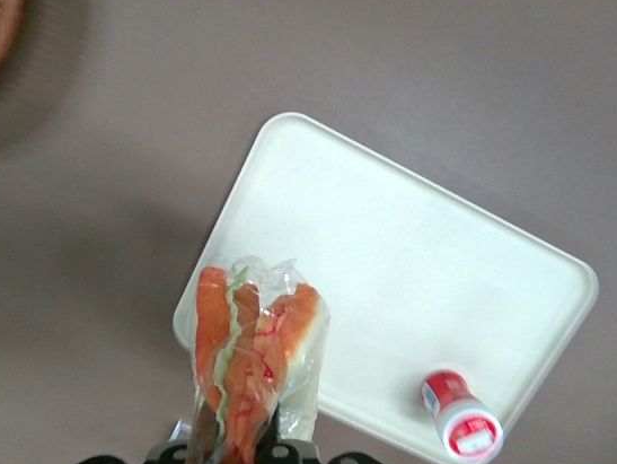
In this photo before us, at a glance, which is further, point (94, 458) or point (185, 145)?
point (185, 145)

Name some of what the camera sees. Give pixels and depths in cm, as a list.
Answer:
- sandwich (253,347): 14.9 cm
- cream tray (408,253): 44.4 cm

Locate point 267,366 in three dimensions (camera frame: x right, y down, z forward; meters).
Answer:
(-0.013, 0.044, 0.142)

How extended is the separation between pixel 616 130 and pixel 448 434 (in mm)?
331

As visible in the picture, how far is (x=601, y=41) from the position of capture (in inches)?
16.47

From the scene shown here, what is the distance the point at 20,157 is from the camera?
42.6 centimetres

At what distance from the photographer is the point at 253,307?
173 mm

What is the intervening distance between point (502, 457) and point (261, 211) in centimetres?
38.1

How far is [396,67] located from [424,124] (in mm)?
60

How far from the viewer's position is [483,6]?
41.2 centimetres

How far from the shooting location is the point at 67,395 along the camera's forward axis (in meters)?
0.466

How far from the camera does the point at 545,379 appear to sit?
468mm

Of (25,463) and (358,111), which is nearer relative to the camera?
(358,111)

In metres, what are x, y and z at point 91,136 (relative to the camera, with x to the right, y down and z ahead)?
(-0.212, -0.094, 0.424)

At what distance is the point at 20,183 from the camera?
430 mm

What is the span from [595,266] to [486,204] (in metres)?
0.132

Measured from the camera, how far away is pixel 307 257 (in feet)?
1.451

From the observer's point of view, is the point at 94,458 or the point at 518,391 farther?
the point at 518,391
